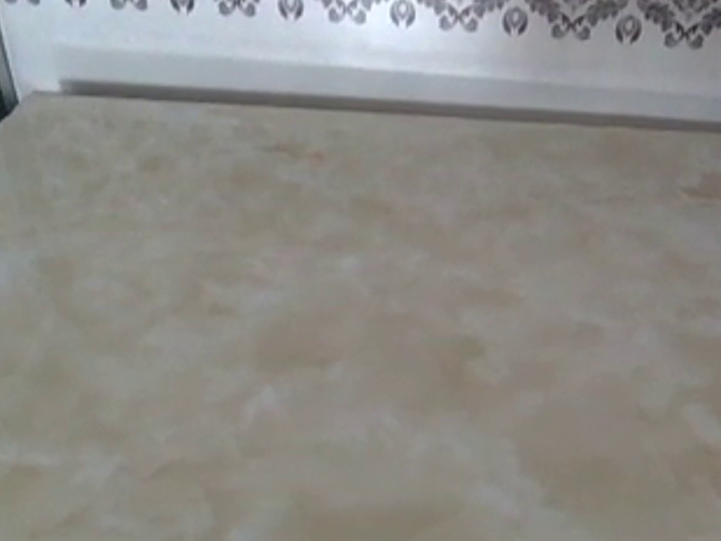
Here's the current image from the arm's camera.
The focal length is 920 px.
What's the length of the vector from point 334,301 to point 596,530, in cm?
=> roughly 14.1 cm
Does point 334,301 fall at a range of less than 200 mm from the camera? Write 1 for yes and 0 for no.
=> 0
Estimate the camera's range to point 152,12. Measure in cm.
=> Maybe 51.6 cm.
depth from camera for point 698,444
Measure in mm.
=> Somewhere near 303 mm.
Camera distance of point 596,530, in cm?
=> Looks like 27.7 cm.
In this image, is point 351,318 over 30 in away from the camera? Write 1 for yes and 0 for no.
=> 0
